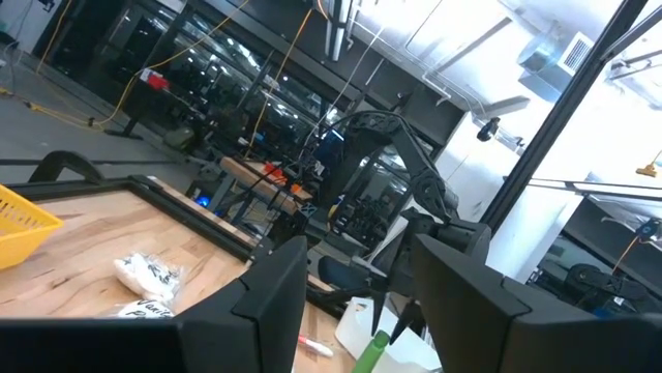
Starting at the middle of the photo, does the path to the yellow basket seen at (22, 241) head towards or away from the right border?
away from
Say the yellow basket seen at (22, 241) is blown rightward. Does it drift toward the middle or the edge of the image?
the middle
